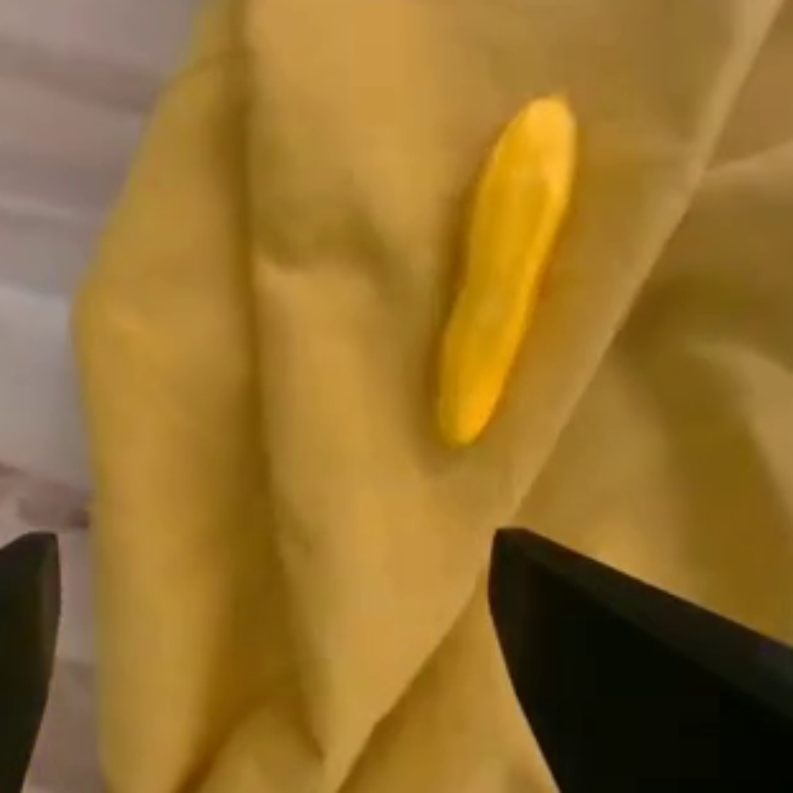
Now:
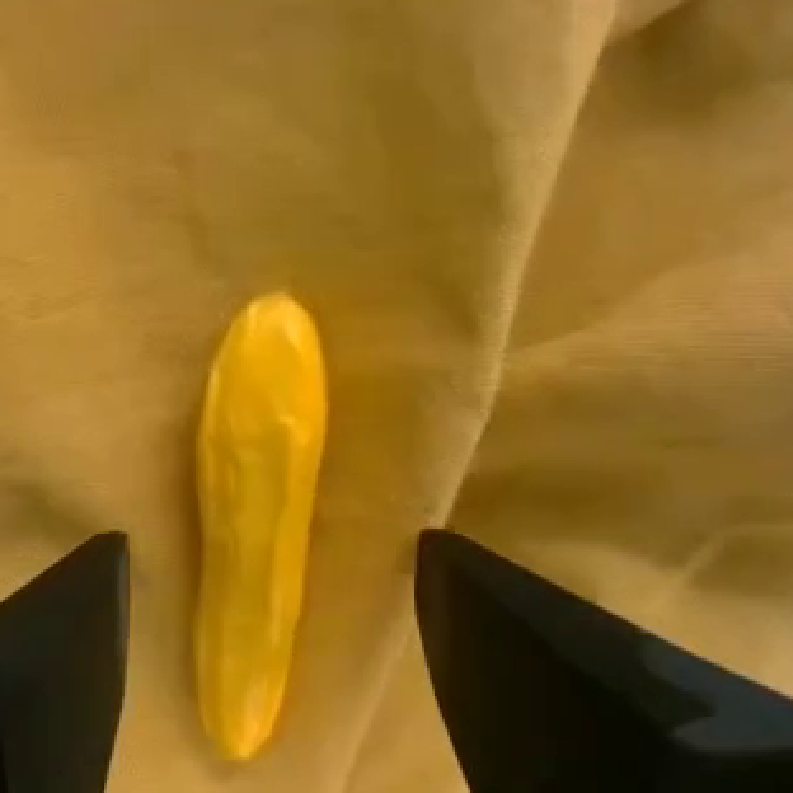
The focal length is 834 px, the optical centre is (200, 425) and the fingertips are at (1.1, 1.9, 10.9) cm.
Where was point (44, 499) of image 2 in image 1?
[367, 221]
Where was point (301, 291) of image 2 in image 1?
[572, 94]
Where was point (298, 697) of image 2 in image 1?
[508, 403]
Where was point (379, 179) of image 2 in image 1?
[643, 9]
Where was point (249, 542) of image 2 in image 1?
[504, 262]
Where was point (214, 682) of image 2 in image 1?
[454, 375]
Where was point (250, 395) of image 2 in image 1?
[525, 159]
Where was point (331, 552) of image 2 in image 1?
[553, 297]
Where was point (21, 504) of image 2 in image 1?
[350, 224]
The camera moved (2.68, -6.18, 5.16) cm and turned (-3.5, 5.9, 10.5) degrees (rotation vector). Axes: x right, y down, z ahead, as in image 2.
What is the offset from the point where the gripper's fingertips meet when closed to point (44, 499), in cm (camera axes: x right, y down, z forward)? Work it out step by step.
Match in image 1: (367, 221)
Lens distortion: small
Without the rotation = (367, 221) rotated by (3.5, -5.9, -10.5) degrees = (237, 150)
Parallax in y = 150 - 499 = -349 px
Pixels from centre = 150 - 425 = -275 px
Depth = (focal length × move down - pixels from centre × move ahead) / parallax = (834 × (-6.18) - (-275) × 5.16) / (-349) = (-5154.12 - (-1419)) / (-349) = -3735.12 / (-349) = 10.7 cm
Right of the camera = (x - centre x) × depth / focal length = (44 - 200) × 10.7 / 834 = -2.0 cm
Down from the camera = (y - centre y) × depth / focal length = (499 - 425) × 10.7 / 834 = 0.9 cm
From the fingertips = (right, down, depth) - fingertips = (-2.0, 0.9, 10.7) - (1.1, 1.9, 10.9) = (-3.1, -1.0, -0.2) cm
Is that point where the fingertips would close? maybe
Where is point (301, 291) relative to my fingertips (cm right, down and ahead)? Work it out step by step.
Match in image 1: (572, 94)
Lens distortion: small
Without the rotation = (572, 94) rotated by (3.5, -5.9, -10.5) degrees = (413, -8)
Parallax in y = -8 - 291 = -299 px
Pixels from centre = -8 - 425 = -433 px
Depth = (focal length × move down - pixels from centre × move ahead) / parallax = (834 × (-6.18) - (-433) × 5.16) / (-299) = (-5154.12 - (-2234.28)) / (-299) = -2919.84 / (-299) = 9.8 cm
Right of the camera = (x - centre x) × depth / focal length = (301 - 200) × 9.8 / 834 = 1.2 cm
Down from the camera = (y - centre y) × depth / focal length = (291 - 425) × 9.8 / 834 = -1.6 cm
From the fingertips = (right, down, depth) - fingertips = (1.2, -1.6, 9.8) - (1.1, 1.9, 10.9) = (0.1, -3.5, -1.1) cm
Is that point where the fingertips would close? no
